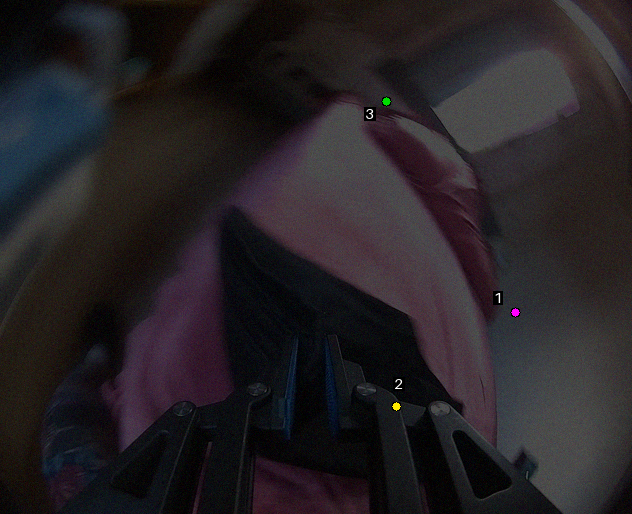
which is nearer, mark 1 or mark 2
mark 2

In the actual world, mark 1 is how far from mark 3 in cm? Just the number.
213

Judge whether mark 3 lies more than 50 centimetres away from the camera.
yep

